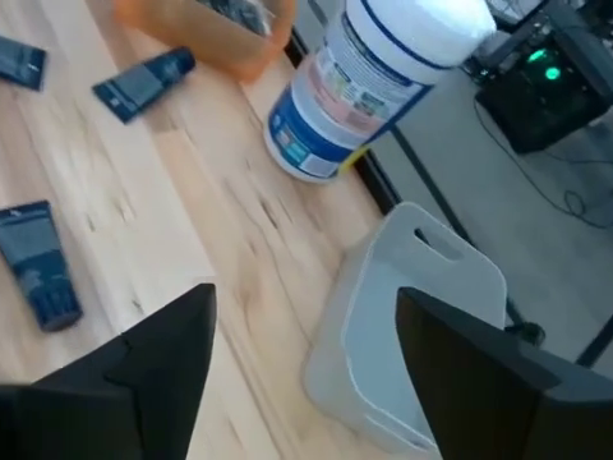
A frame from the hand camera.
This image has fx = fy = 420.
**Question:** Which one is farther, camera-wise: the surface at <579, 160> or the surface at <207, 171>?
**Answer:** the surface at <579, 160>

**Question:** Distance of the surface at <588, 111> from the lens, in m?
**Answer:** ~2.46 meters

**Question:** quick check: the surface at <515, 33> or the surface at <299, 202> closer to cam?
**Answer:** the surface at <299, 202>

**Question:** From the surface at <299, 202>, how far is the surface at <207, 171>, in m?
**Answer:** ~0.10 meters

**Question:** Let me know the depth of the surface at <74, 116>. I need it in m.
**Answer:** ~0.35 meters

